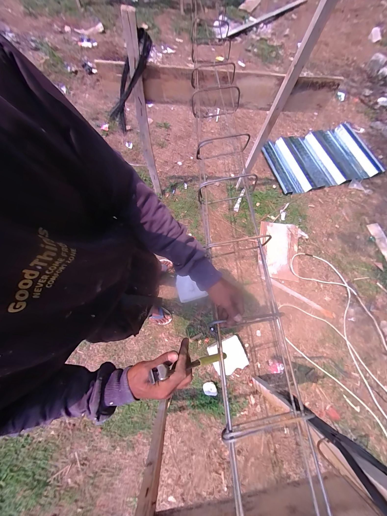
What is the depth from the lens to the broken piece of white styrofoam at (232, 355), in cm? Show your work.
Edges: (213, 364), (244, 349)
Physical size across the line of sight ≈ 22.0 cm
Size in pixels = √((244 − 213)² + (364 − 349)²) = 34 px
Focal length ≈ 190 px
Depth = focal length × physical size / size in pixels = 190 × 22.0 / 34 = 122.9 cm
